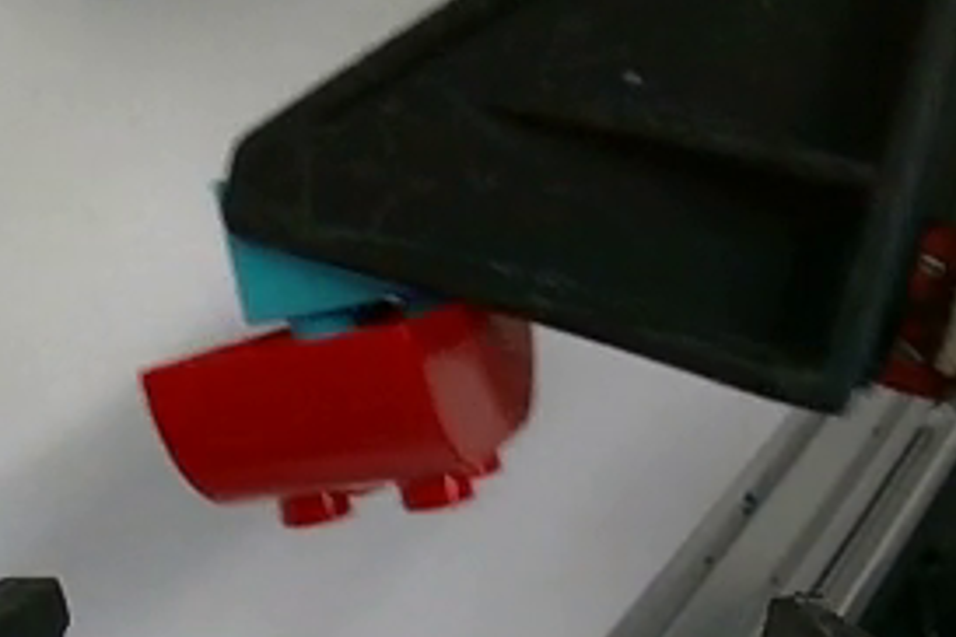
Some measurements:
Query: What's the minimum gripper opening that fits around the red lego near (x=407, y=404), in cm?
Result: Best guess: 1.9 cm.
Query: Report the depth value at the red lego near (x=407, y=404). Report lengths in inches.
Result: 6.1 in, roughly.
